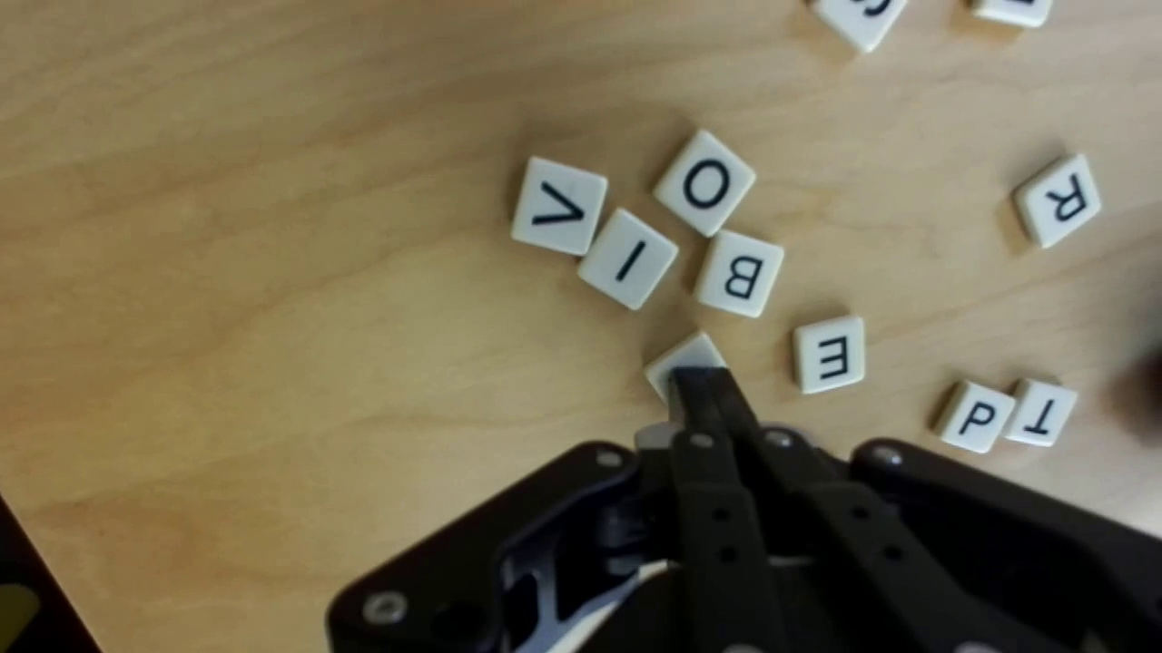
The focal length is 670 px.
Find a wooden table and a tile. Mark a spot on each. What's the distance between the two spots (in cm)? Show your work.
Wooden table: at (271, 362), depth ≈ 15.3 cm
Tile: at (683, 356), depth ≈ 17.2 cm
Gap across the image ≈ 9.7 cm
Depth gap = 17.2 − 15.3 = 1.9 cm
Distance = √(gap across the image² + depth gap²) = √(9.7² + 1.9²) = 9.9 cm
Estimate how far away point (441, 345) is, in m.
0.16
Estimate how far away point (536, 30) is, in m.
0.14
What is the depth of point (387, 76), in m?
0.14
